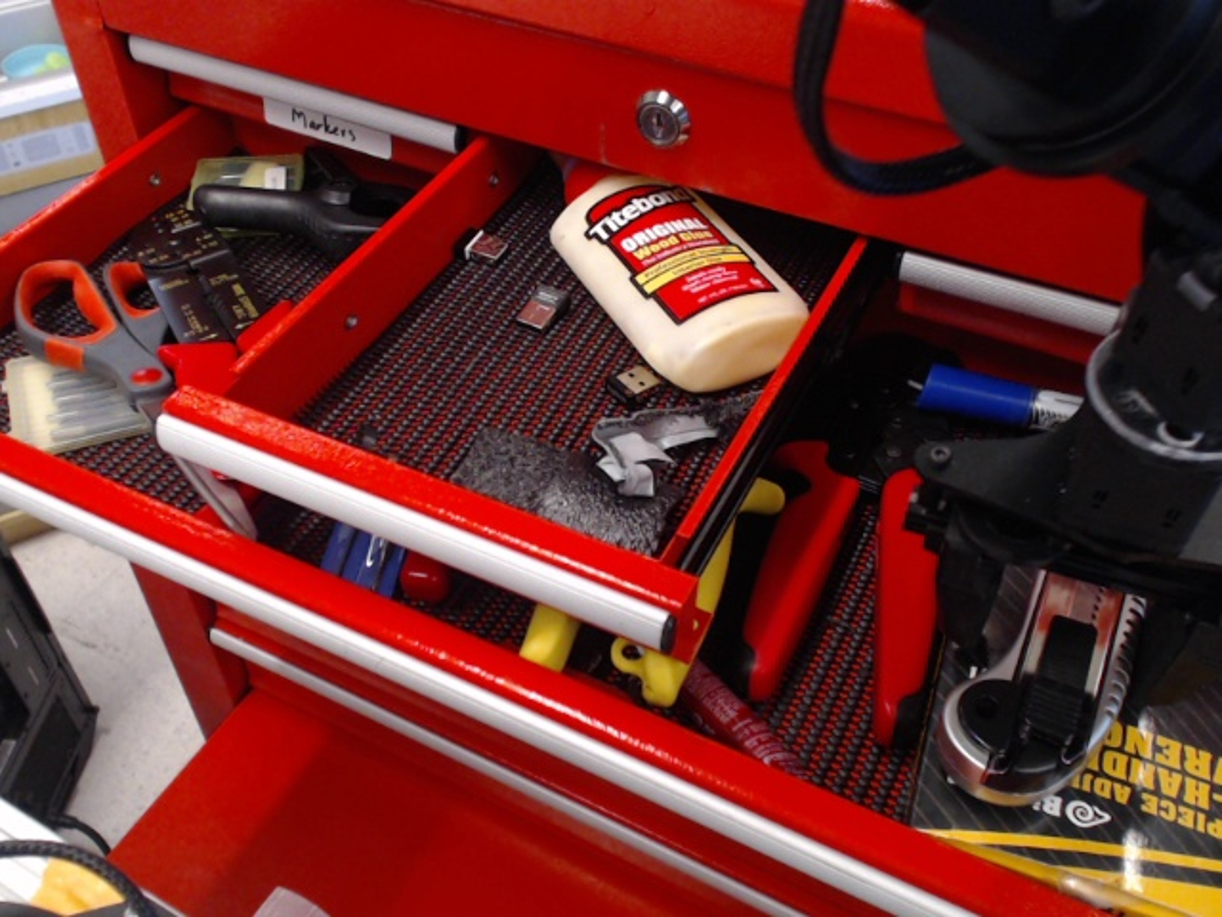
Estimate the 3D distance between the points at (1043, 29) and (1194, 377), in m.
0.121
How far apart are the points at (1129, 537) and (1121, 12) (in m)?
0.168
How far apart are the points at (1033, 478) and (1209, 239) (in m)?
0.122
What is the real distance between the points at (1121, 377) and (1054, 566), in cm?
7.0
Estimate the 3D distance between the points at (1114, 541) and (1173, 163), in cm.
13.3
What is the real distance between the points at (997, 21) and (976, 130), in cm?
3.2
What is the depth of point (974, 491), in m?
0.291
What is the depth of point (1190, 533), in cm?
26.8
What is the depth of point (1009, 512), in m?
0.289
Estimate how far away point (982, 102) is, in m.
0.154
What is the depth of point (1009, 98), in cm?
15.1
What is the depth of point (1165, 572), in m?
0.295
